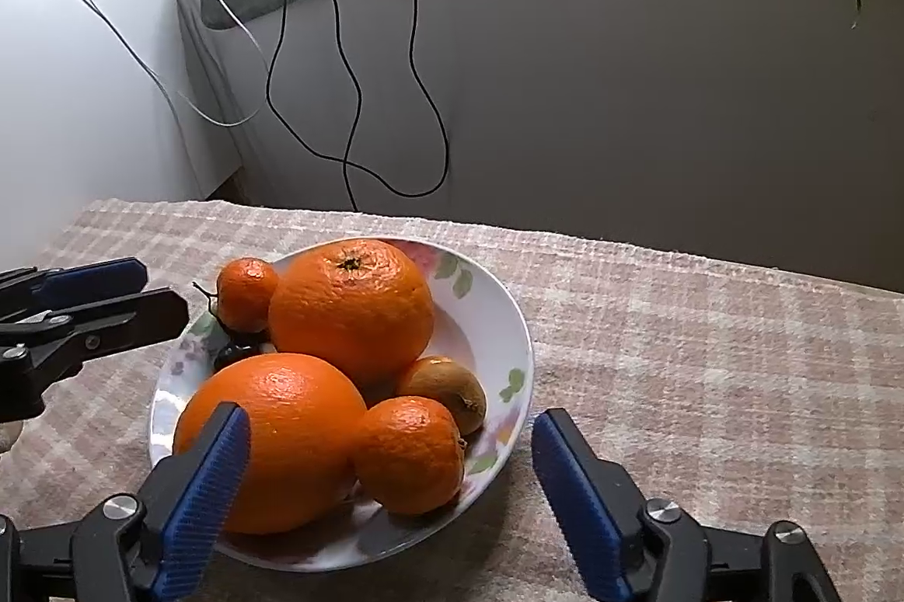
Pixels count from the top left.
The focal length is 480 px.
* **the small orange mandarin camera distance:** 137 mm
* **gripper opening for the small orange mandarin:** 35 mm
